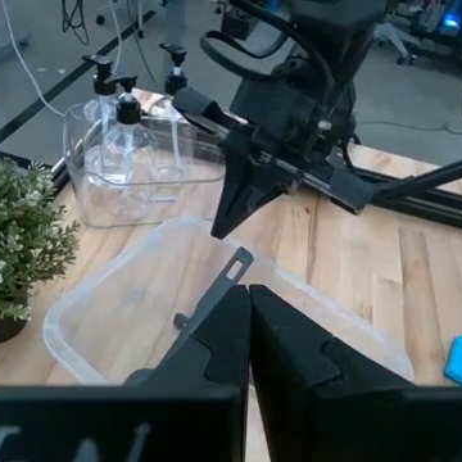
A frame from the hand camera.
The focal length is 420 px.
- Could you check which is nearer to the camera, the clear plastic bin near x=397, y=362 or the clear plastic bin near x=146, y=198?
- the clear plastic bin near x=397, y=362
